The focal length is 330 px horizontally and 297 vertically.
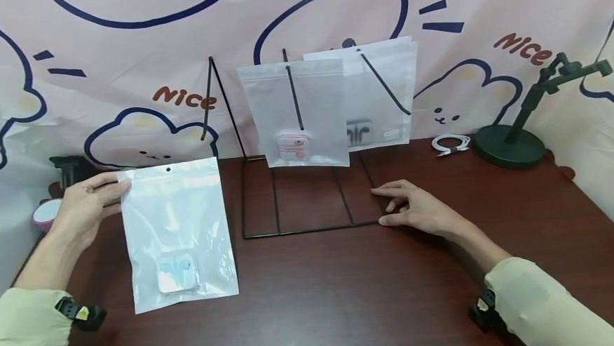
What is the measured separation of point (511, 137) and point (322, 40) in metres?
0.450

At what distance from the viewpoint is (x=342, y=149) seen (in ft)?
1.962

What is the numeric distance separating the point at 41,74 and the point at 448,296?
723 millimetres

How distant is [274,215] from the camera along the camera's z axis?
0.622 m

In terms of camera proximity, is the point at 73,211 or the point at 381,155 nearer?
the point at 73,211

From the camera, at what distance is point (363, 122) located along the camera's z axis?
1.959ft

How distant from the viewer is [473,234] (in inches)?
19.52

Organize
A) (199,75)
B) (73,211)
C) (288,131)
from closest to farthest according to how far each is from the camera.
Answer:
(73,211) → (199,75) → (288,131)

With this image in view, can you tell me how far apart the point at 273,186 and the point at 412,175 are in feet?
0.901

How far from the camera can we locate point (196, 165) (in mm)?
531

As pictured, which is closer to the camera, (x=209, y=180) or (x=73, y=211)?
(x=73, y=211)

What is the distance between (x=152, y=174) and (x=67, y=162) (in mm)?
219

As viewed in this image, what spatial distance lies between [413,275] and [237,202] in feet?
1.080

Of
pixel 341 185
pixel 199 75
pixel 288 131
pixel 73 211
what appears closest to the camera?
pixel 73 211

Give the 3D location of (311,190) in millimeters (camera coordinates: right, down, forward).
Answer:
(7, 37, 663)

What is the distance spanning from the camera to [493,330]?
0.483 m

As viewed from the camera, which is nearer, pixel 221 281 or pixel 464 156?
pixel 221 281

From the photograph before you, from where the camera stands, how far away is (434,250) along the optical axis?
575mm

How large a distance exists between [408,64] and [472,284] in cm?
37.1

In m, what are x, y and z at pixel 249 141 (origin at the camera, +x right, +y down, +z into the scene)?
(-0.124, -0.075, 0.710)

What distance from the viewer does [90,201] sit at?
0.457m

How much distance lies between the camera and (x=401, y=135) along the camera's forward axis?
24.79 inches

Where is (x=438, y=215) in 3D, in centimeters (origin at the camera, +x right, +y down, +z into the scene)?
(19.6, 7.0, 53.0)
